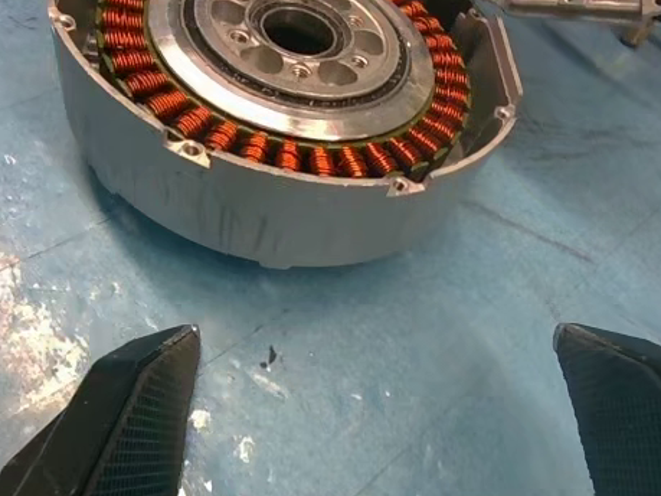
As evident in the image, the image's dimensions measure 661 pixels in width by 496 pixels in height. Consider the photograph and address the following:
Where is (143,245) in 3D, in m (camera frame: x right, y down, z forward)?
(-0.038, 0.000, 0.114)

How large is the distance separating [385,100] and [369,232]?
0.030m

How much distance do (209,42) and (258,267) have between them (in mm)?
45

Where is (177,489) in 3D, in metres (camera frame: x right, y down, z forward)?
(-0.025, 0.039, 0.089)

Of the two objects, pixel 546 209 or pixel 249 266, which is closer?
pixel 249 266

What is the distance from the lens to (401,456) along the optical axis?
0.105 m

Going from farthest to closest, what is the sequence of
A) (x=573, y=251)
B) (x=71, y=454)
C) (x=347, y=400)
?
1. (x=573, y=251)
2. (x=347, y=400)
3. (x=71, y=454)

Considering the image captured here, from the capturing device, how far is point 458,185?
10.7 centimetres

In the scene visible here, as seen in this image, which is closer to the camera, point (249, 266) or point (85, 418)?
point (85, 418)

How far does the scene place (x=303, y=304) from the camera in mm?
116

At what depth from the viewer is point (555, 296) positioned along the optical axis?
0.452 ft

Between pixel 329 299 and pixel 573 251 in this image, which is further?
pixel 573 251

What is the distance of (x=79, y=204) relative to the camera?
11.5 centimetres

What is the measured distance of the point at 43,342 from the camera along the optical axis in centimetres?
9.8

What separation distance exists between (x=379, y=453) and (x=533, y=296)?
57mm

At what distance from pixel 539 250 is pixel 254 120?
8.1 cm

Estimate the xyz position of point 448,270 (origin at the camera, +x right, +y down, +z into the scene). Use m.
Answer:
(0.027, 0.005, 0.132)

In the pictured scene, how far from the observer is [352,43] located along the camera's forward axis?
12.2 centimetres

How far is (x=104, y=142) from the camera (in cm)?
9.7

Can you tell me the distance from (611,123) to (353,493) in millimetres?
145

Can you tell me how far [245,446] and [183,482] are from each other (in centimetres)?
1.2

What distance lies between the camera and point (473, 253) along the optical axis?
0.138 m

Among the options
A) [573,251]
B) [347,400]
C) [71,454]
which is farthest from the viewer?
[573,251]
